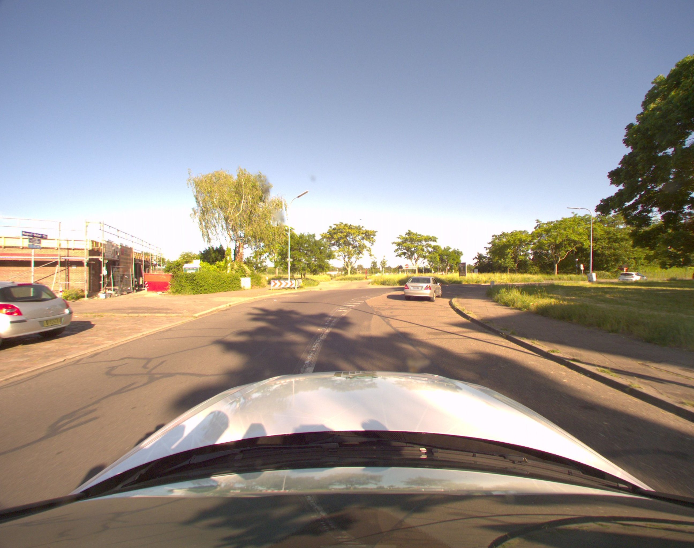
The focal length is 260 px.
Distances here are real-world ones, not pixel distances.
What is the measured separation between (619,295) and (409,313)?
1209cm

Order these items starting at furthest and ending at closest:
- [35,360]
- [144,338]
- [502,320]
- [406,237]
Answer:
[406,237] > [502,320] > [144,338] > [35,360]

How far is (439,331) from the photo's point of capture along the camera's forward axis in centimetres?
691

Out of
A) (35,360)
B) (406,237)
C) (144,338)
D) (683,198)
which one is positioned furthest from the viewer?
(406,237)

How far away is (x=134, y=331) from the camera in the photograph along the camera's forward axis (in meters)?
7.64

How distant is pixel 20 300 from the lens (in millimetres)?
5884

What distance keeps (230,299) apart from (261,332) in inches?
398

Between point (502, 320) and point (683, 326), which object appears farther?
point (502, 320)

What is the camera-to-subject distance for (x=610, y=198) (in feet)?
58.2

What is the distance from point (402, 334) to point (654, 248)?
23.6 metres

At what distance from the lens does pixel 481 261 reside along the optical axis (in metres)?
70.8

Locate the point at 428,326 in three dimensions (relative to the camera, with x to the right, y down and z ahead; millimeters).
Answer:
(2222, 1540, 7530)

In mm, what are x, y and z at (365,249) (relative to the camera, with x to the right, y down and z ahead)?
(2789, -4753, 54670)

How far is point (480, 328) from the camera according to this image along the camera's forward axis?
739 centimetres

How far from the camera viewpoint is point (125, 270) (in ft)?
63.0

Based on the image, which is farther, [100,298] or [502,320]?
[100,298]

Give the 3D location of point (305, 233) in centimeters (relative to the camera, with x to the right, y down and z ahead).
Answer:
(-593, -494, 3341)

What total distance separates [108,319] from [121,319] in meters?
0.35

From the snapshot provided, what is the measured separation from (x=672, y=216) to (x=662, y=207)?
125cm

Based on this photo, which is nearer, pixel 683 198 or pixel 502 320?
pixel 502 320

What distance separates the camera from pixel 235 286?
73.1ft

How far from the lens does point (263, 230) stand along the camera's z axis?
78.0ft

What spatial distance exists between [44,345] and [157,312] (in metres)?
4.43
